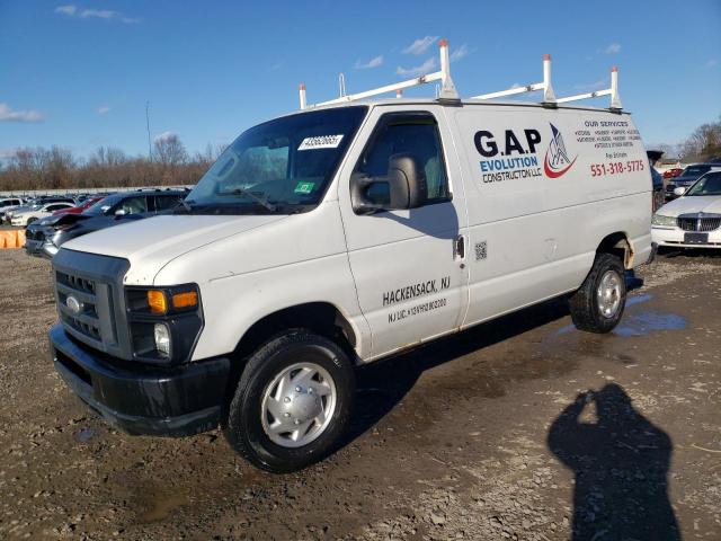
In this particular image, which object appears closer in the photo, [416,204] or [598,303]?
[416,204]

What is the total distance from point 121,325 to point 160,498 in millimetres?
1109

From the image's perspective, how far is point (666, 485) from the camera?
325 cm

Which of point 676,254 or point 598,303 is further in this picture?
point 676,254

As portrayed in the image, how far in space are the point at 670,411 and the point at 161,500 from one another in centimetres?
356

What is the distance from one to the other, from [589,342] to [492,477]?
9.95 feet

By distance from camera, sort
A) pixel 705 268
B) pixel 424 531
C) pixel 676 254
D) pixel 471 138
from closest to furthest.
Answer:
pixel 424 531 < pixel 471 138 < pixel 705 268 < pixel 676 254

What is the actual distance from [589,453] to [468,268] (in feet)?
4.99

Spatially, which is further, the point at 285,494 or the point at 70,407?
the point at 70,407

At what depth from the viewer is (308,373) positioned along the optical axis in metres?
3.56

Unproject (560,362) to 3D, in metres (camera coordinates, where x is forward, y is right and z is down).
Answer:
(5.40, 1.89, 0.87)

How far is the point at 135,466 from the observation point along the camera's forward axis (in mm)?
3785

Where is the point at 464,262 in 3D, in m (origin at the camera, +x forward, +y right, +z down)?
(4.33, 0.79, -0.06)

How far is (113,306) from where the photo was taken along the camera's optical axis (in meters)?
3.12

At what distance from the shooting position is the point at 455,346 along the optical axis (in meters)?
6.00

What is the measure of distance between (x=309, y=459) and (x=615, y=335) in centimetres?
407

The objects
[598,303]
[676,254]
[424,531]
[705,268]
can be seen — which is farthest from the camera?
[676,254]

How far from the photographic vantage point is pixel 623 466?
345 cm

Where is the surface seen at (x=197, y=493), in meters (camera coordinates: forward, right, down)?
(3.42, -0.97, 1.33)

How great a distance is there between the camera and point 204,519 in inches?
124

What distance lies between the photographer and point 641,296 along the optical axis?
799cm

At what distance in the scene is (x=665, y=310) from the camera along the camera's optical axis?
7180 millimetres

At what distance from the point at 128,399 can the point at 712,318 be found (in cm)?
646
